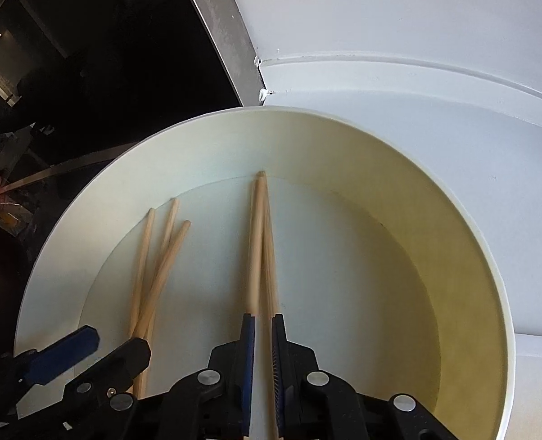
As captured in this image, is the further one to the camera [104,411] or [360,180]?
[360,180]

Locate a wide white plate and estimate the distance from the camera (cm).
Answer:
(44, 269), 15.8 cm

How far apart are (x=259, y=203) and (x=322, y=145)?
0.192ft

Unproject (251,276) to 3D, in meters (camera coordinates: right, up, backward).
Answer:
(-0.011, -0.033, -0.159)

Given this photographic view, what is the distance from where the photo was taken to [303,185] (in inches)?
7.43

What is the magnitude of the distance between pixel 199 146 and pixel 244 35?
0.158 meters

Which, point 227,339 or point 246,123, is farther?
point 246,123

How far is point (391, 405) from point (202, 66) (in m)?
0.265

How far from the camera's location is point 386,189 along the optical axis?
14.0 cm

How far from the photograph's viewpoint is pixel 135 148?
178 millimetres

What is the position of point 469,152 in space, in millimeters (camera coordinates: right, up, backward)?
(180, 69, -201)

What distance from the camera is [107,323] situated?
0.173 metres

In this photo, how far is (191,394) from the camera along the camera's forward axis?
6.2 centimetres

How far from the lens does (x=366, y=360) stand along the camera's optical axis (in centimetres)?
12.5

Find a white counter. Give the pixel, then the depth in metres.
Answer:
(455, 156), 0.202 metres

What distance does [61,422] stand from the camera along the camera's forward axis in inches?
2.18

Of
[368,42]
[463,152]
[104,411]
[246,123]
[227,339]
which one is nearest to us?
[104,411]

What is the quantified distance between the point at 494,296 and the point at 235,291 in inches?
5.44

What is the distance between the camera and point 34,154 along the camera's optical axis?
0.383m
